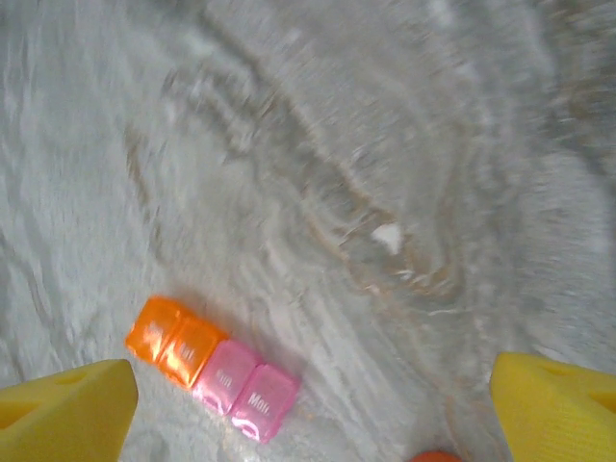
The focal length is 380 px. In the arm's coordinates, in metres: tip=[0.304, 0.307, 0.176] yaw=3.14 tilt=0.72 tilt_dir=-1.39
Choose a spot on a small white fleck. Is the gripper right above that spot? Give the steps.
Small white fleck: at (388, 237)
Where the gripper would land: (352, 348)
Error right in the picture ~ 0.028 m
Error up in the picture ~ 0.072 m
Picture right, in the arm's axes = (cos(yaw), sin(yaw)) = (cos(3.14), sin(3.14)) = (-1.000, 0.002)
Picture up, in the arm's axes = (-sin(yaw), cos(yaw)) = (-0.002, -1.000)
Move = error right * picture right + error up * picture up = 0.028 * (-1.000, 0.002) + 0.072 * (-0.002, -1.000) = (-0.028, -0.072) m
Goal = tip + move = (0.304, 0.307) + (-0.028, -0.072) = (0.276, 0.235) m
Length of the move = sqrt((-0.028)**2 + (-0.072)**2) = 0.077 m
Lined up (within 0.02 m)? 0.077 >= 0.02, so no
